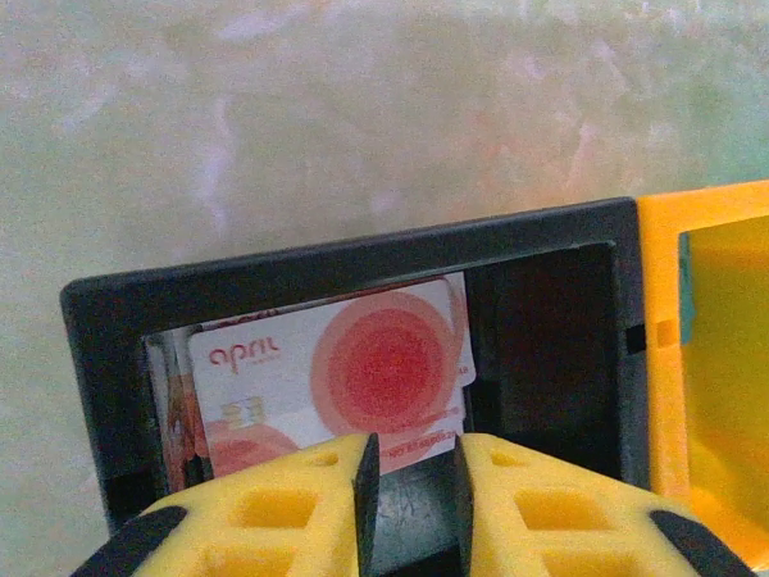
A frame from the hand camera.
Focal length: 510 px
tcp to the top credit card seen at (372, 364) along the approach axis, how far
Around 6.2 centimetres to go.
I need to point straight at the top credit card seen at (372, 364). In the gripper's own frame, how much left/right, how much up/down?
Shift 1.5 centimetres left and 3.7 centimetres down.
